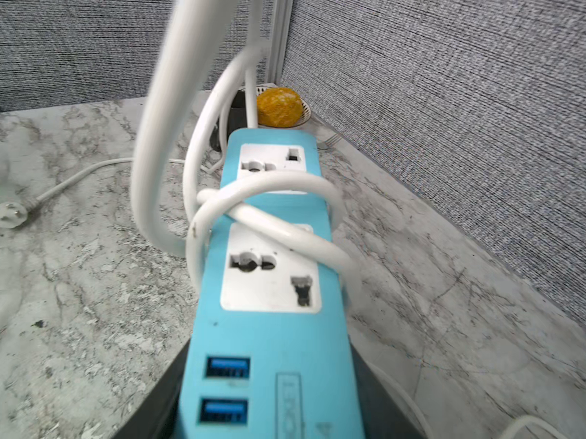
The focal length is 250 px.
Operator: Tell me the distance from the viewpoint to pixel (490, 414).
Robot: About 314 mm
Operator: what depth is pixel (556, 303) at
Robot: About 428 mm
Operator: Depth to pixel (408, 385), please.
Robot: About 312 mm
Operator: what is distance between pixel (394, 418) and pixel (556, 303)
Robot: About 526 mm
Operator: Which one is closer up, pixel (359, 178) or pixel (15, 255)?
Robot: Pixel (15, 255)
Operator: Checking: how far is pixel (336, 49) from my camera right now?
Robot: About 659 mm
